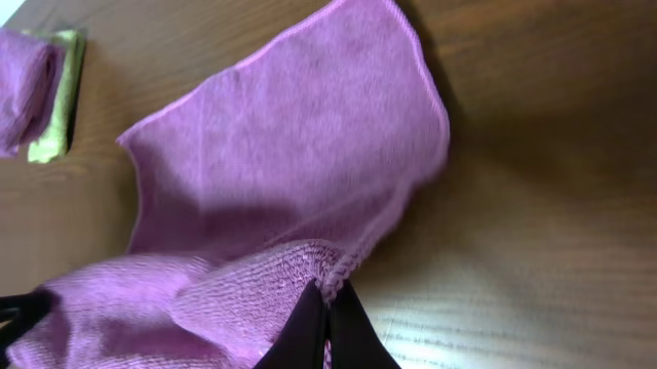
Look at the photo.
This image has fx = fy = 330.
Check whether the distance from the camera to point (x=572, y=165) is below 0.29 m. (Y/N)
Y
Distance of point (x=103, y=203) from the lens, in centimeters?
38.1 cm
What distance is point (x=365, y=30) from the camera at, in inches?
8.3 in
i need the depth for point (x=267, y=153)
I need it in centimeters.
24.6 cm
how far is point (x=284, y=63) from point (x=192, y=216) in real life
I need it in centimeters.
15.1 cm
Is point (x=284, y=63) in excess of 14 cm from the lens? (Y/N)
Y
